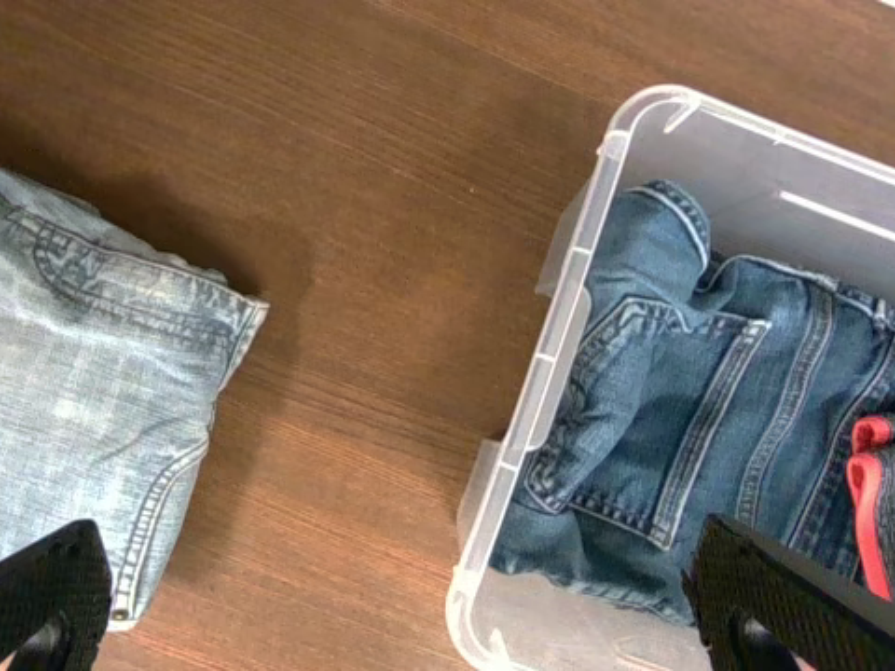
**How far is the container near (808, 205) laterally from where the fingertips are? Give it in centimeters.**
right: 21.4

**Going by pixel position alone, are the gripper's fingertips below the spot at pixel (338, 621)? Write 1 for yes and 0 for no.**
0

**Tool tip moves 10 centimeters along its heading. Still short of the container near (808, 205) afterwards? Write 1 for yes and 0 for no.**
1

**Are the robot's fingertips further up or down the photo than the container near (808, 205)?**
down

